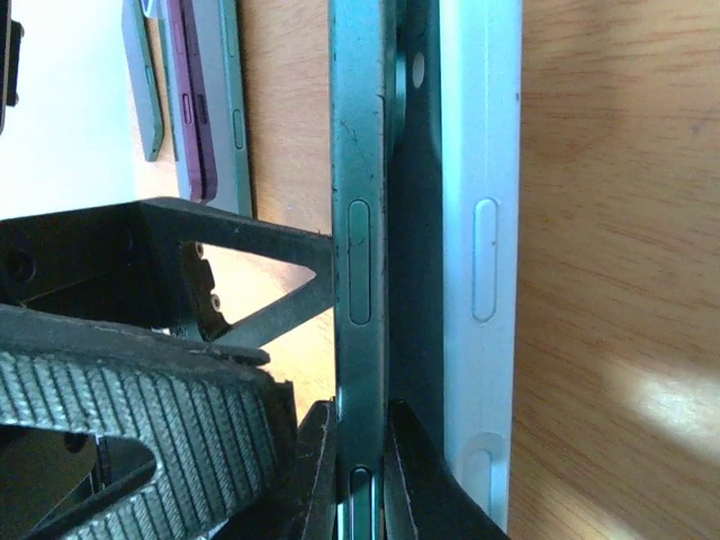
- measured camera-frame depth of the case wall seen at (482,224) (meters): 0.066
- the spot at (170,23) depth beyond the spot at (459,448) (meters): 0.187
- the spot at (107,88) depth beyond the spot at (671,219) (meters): 0.485
